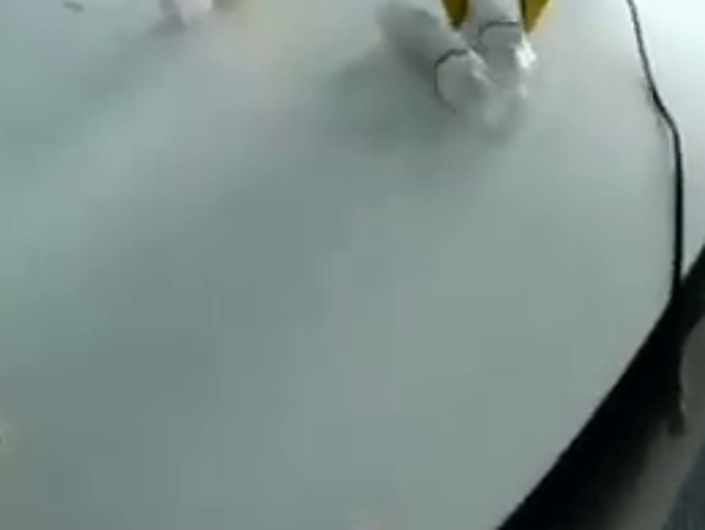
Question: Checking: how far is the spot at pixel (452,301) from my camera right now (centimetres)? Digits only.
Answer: 24.8

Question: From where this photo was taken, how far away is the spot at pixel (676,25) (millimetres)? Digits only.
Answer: 366

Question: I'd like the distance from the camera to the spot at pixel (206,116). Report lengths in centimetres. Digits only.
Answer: 35.0

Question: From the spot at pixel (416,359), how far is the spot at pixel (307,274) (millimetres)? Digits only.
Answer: 66

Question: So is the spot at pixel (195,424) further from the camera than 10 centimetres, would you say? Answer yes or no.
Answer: yes

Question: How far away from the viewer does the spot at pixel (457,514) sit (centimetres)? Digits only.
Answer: 19.5

